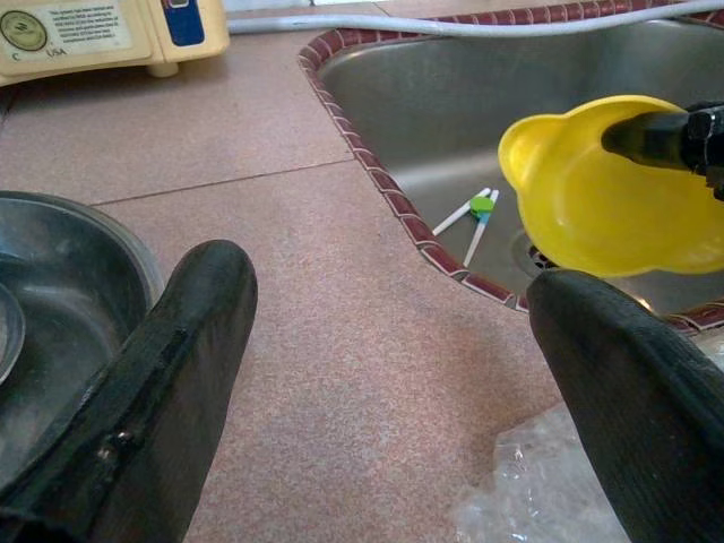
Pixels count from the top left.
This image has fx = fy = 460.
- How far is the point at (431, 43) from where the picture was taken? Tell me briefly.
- The point at (431, 43) sits about 391 mm away.
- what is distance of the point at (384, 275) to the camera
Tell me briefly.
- 174 mm or so.
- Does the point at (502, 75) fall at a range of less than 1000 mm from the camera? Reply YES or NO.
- YES
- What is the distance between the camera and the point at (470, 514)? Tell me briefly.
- I'd say 112 mm.
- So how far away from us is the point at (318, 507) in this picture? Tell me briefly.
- That's 114 mm.
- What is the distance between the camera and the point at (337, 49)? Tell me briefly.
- 361 mm from the camera.
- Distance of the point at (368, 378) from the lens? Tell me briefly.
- Around 141 mm.
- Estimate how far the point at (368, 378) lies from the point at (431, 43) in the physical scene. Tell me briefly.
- Best guess: 344 mm.
